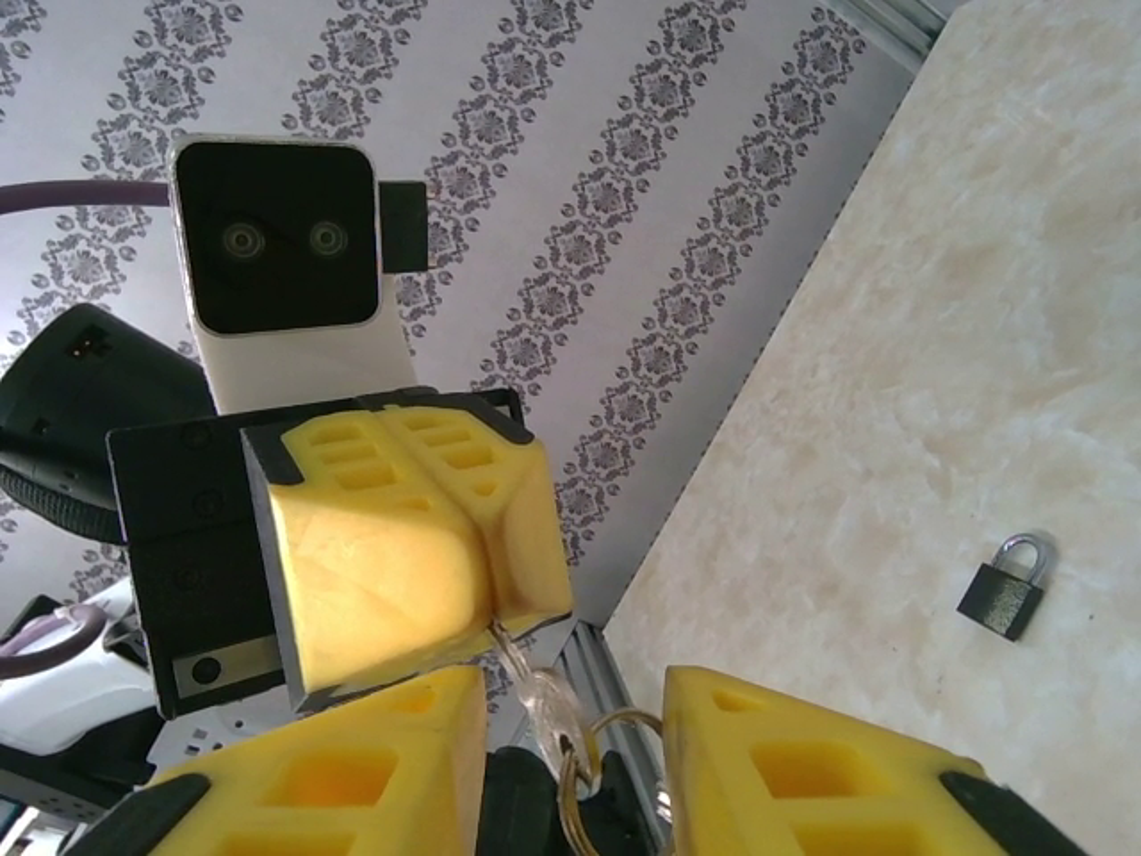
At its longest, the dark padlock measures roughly 51 mm.
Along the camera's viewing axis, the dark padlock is 336 mm out.
